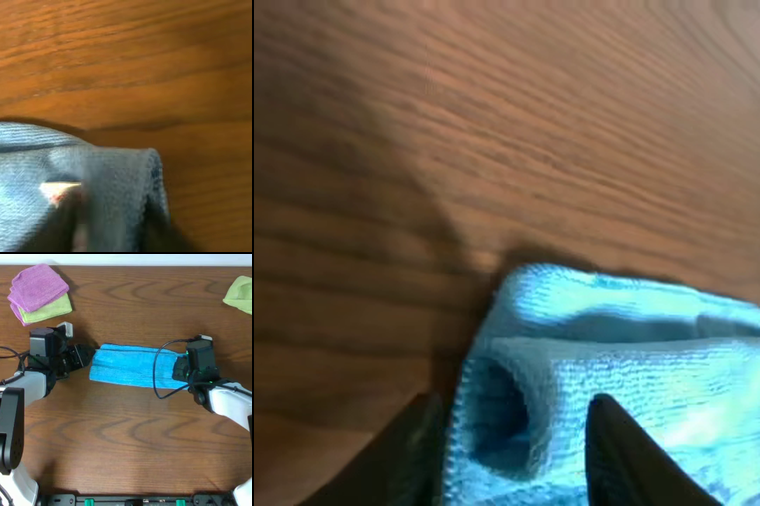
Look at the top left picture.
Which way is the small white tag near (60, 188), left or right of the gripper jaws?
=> Left
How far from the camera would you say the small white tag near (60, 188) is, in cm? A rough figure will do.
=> 11 cm
